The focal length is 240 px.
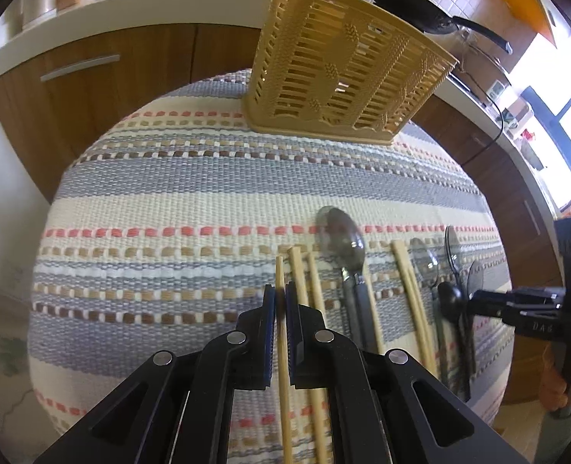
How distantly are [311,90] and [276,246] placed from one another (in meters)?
0.132

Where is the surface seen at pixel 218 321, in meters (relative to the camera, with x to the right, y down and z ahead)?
(-0.040, 0.053, 0.130)

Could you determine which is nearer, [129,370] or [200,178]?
[129,370]

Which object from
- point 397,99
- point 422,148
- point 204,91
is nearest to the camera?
point 397,99

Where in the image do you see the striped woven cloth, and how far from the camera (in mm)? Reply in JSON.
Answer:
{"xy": [165, 193], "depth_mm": 154}

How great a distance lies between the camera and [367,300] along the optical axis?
0.517 feet

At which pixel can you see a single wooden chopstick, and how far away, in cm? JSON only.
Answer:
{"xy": [284, 381], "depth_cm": 12.3}

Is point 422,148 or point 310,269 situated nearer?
point 310,269

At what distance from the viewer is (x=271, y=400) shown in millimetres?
117

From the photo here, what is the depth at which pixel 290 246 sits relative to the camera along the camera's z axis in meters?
0.165

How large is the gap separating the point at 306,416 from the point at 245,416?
39 mm

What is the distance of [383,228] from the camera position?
20.0cm

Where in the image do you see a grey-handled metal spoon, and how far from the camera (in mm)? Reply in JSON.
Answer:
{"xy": [341, 232], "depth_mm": 172}

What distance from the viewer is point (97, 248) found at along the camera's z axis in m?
0.121

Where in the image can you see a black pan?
(409, 5)

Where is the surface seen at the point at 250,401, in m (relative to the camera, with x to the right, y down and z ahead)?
(-0.020, 0.101, 0.113)

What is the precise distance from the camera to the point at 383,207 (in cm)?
21.2

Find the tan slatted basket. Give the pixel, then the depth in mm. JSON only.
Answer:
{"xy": [343, 66], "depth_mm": 150}

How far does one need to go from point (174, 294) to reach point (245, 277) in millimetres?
47

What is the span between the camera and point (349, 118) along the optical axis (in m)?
0.207

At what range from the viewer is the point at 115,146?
155mm

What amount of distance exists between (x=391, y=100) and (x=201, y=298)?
23.8cm
